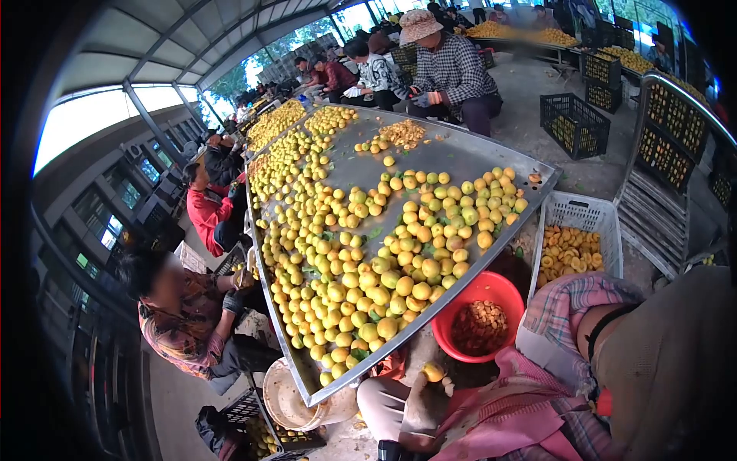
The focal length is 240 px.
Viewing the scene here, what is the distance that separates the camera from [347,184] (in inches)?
41.83

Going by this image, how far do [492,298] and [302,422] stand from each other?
91.4 cm

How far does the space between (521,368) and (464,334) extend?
399 mm

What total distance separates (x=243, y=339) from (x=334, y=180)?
0.84 metres

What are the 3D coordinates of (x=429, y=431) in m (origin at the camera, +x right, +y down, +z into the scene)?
(0.075, 0.355, 0.303)

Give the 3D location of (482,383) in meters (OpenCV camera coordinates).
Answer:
(0.386, 0.614, 0.758)

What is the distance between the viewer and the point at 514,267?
1.00 meters

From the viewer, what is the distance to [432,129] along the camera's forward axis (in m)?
1.09

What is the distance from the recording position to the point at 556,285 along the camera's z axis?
23.3 cm

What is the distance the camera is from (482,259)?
557mm

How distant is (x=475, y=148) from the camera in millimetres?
881

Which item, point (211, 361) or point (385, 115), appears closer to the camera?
point (211, 361)

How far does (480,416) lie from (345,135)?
1.57m

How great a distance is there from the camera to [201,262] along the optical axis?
1.37m

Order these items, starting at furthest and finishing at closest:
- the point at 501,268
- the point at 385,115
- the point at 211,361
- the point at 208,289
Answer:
the point at 385,115
the point at 501,268
the point at 208,289
the point at 211,361

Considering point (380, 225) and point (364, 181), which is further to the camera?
point (364, 181)

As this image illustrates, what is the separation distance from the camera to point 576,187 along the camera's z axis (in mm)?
1044

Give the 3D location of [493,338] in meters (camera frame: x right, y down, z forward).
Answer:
(0.392, 0.393, 0.745)

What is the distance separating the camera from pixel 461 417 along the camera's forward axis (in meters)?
0.35

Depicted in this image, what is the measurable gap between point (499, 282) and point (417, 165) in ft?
1.85

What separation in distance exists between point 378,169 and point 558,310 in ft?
3.17

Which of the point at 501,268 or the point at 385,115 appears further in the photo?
the point at 385,115

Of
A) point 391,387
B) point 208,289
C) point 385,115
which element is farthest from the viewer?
point 385,115
